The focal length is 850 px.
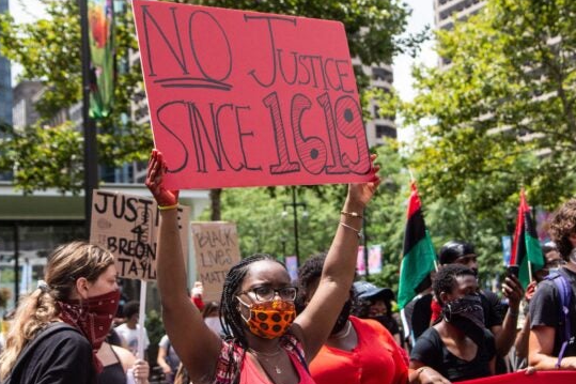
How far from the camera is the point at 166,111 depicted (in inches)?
136

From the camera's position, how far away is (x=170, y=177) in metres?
3.26

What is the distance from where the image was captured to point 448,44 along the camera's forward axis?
24.2 meters

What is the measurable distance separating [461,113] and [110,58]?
557 inches

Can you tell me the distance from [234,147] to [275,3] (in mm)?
13914

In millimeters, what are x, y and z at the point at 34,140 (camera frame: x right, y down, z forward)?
(-5291, -1071, 18081)

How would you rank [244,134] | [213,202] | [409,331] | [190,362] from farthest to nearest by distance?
[213,202] → [409,331] → [244,134] → [190,362]

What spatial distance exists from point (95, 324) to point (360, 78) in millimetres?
15507

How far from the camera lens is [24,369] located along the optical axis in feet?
10.1

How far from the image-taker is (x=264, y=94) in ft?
12.7

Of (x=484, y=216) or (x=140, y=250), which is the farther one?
(x=484, y=216)

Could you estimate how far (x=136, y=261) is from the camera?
7.10 metres

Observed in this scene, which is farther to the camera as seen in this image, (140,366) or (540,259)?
(540,259)

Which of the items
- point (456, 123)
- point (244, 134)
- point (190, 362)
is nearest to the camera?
point (190, 362)

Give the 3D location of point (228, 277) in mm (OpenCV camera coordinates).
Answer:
(-232, 332, 3312)

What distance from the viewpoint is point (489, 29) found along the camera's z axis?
22.8 meters

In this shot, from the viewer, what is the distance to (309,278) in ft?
15.5

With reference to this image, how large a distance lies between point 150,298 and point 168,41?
21979 mm

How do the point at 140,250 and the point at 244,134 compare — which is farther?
the point at 140,250

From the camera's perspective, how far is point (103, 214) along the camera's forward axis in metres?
7.03

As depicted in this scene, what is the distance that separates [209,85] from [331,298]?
1049 mm

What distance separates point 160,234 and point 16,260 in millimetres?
23330

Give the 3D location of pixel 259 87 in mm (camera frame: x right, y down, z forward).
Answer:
(-130, -473, 3860)
